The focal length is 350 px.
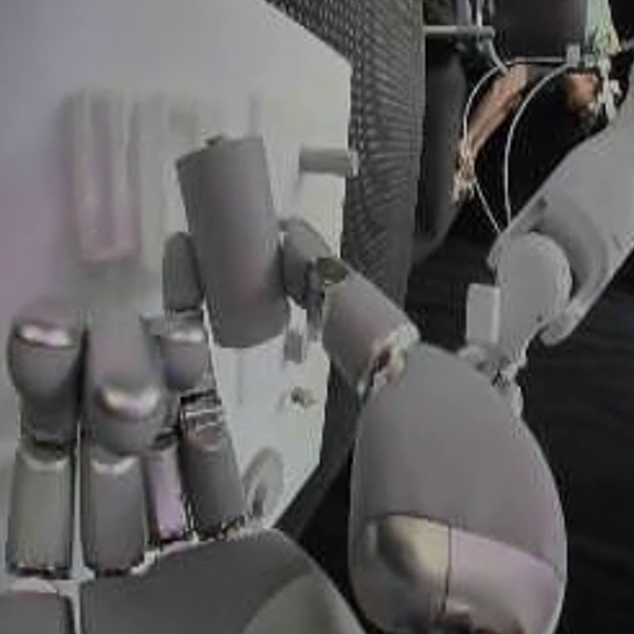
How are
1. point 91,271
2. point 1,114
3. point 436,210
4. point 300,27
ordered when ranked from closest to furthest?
point 1,114
point 91,271
point 300,27
point 436,210

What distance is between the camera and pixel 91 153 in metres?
0.116

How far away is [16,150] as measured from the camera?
8.8 centimetres

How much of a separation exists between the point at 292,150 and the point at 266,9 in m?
0.084

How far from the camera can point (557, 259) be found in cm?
29.6

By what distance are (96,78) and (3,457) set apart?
135 mm

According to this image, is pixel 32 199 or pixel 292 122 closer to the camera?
pixel 32 199

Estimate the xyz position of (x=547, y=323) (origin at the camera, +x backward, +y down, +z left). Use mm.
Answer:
(-309, 3, -232)

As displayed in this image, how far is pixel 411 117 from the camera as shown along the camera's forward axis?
55.9 centimetres

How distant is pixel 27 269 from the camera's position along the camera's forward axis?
0.101 meters

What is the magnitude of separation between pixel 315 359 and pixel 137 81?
0.273 m

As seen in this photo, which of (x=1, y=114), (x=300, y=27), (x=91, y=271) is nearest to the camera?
(x=1, y=114)

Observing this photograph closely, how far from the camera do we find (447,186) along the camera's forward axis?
4.314 ft

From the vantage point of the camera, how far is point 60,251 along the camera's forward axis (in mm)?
113

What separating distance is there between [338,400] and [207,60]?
378mm

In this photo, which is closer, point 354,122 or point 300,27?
point 300,27

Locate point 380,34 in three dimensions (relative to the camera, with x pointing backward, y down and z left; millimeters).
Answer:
(-381, -282, -89)

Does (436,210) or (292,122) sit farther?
(436,210)

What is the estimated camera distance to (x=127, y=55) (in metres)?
0.120

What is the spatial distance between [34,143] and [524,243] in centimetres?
38.1

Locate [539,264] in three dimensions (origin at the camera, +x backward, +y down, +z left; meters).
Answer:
(-0.302, -0.042, -0.219)

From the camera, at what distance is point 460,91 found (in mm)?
1240

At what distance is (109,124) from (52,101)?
0.089 ft
